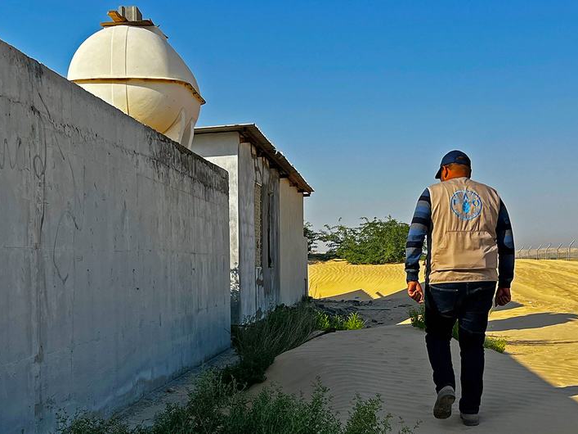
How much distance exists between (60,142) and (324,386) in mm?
3123

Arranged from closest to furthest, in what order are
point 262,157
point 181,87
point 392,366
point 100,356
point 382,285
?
point 100,356 → point 392,366 → point 181,87 → point 262,157 → point 382,285

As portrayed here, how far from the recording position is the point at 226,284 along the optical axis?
10069mm

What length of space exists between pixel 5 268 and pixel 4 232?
0.22 metres

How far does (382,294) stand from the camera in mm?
26635

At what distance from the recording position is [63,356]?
5.10m

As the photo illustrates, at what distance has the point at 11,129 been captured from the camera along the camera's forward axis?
4.49 meters

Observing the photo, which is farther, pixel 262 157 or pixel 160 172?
pixel 262 157

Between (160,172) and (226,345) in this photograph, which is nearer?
(160,172)

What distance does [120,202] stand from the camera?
6343mm

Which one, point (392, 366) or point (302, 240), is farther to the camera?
point (302, 240)

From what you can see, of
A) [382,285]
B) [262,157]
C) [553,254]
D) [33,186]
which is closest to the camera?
[33,186]

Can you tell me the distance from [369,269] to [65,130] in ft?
104

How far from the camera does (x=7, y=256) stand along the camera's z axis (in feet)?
14.3

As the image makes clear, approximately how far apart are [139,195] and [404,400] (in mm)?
3118

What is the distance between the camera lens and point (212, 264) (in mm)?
9394

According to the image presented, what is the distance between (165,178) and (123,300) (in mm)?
1771

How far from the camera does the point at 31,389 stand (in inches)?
181

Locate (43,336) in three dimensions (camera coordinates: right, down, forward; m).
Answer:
(-1.64, 0.80, 4.81)

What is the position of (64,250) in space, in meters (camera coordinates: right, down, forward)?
(-1.62, 0.24, 5.16)

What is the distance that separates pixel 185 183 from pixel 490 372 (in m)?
4.03

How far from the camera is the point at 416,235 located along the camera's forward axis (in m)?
5.22

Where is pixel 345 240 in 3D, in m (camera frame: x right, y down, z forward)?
(3.81, 1.57, 47.17)
